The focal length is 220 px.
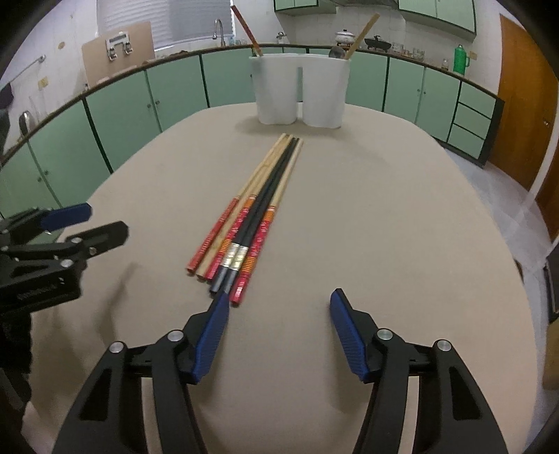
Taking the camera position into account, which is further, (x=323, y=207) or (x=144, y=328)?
(x=323, y=207)

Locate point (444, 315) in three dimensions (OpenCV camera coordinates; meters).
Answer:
(0.110, 0.052, 0.105)

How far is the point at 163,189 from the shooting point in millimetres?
214

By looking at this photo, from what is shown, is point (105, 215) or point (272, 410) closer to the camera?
point (272, 410)

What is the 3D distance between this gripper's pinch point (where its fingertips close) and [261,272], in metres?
0.02

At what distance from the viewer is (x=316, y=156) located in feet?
0.79

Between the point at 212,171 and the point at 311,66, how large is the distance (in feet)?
0.67

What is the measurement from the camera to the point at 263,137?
285 mm

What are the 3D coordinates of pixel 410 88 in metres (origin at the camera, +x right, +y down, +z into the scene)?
(1.233, -1.410, 1.365)

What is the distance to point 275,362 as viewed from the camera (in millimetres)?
100

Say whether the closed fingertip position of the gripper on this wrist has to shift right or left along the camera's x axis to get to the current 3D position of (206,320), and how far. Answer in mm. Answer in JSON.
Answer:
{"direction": "left", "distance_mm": 34}

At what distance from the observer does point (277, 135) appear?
0.943ft

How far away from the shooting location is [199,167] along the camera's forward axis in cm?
24.0

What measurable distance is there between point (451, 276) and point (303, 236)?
124 mm

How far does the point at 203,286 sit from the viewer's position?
0.13m

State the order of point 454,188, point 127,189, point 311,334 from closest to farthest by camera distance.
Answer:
point 311,334
point 454,188
point 127,189

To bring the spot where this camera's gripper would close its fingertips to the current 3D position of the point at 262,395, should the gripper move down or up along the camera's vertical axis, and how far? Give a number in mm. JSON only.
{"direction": "down", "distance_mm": 44}

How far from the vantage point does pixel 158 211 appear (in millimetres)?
189

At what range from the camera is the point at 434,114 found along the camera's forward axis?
1365mm

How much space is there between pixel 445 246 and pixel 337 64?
0.27m

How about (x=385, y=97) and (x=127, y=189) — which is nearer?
(x=127, y=189)

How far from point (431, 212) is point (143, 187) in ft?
1.07

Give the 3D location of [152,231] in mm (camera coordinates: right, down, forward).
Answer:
(-115, -6, 170)

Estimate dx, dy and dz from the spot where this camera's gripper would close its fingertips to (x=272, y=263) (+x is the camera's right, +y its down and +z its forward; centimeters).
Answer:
(-0.6, -1.9, 1.4)

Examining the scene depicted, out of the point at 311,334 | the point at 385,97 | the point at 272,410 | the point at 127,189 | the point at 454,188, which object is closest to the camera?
the point at 272,410

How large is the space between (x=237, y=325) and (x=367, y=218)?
0.426ft

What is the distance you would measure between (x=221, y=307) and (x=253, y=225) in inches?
2.93
